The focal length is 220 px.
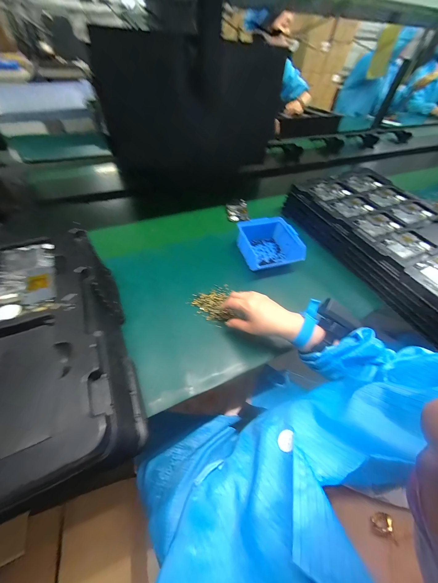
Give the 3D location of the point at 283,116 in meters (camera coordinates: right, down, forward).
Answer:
(0.318, -0.868, 1.083)

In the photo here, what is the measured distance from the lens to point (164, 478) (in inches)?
17.21

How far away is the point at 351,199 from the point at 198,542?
74.6 centimetres

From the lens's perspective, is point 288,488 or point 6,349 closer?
point 288,488

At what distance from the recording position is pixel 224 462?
0.773 ft

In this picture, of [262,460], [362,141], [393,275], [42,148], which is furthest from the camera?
[362,141]

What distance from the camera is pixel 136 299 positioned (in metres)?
0.463

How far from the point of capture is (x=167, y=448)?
0.483m

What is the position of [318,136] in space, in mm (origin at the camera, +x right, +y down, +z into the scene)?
(533, -826, 1165)

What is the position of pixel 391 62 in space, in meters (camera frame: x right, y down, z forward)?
(0.982, -1.308, 1.244)

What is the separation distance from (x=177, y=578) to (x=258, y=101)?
1.278 m

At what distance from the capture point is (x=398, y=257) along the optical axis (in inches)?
18.72

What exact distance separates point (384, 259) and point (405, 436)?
40.5 centimetres

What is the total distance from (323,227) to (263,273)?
0.210m

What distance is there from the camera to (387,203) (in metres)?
0.616

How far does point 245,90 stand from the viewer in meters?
0.869

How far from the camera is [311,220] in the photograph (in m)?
0.598

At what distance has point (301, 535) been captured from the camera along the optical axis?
140mm

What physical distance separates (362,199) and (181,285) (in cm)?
56.2

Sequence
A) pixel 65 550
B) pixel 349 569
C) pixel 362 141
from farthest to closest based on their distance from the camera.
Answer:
pixel 362 141 → pixel 65 550 → pixel 349 569

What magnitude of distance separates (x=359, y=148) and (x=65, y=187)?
1.402 metres

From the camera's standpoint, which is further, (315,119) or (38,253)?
(315,119)

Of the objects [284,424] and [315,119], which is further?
[315,119]
